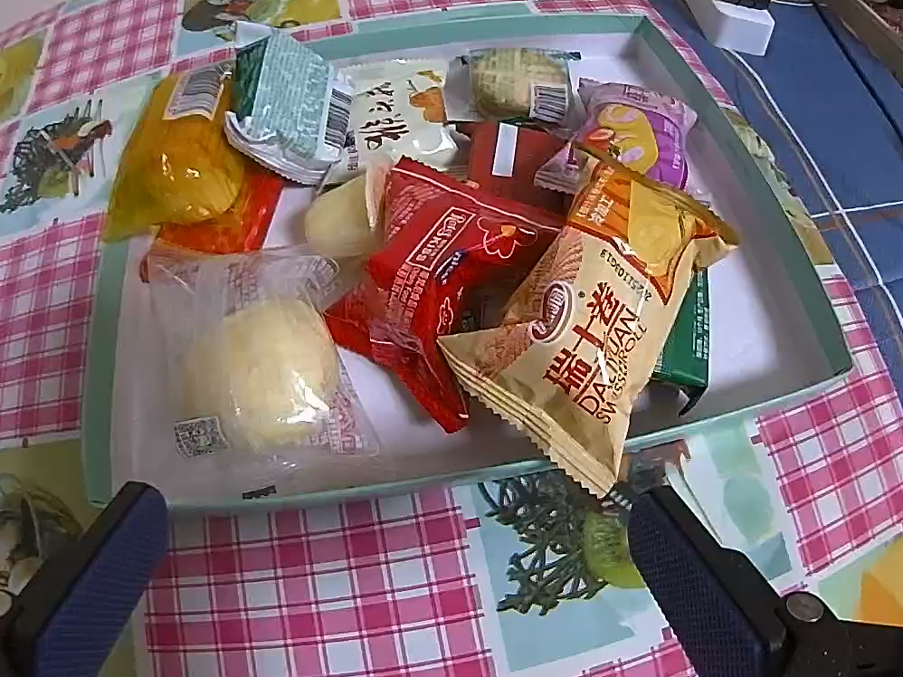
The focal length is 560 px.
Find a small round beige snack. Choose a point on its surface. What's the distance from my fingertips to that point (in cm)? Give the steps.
Where the fingertips would meet: pixel (397, 477), depth: about 12.9 cm
Small round beige snack: pixel (265, 370), depth: about 16.8 cm
Ahead = object depth - fingertip depth = 16.8 - 12.9 = 3.9 cm
Right of the fingertips: about -4.0 cm
Down from the fingertips: about -2.2 cm
Straight-line distance = sqrt(ahead^2 + right^2 + down^2) = sqrt(3.9^2 + (-4.0)^2 + (-2.2)^2) = 6.0 cm
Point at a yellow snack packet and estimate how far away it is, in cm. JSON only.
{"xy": [572, 354], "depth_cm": 14.0}
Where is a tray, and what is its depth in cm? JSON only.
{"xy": [778, 345], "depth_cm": 19.3}
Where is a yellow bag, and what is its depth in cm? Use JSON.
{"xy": [180, 169], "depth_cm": 20.1}
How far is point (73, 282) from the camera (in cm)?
24.2
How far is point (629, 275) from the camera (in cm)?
14.6
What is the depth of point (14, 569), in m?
0.178
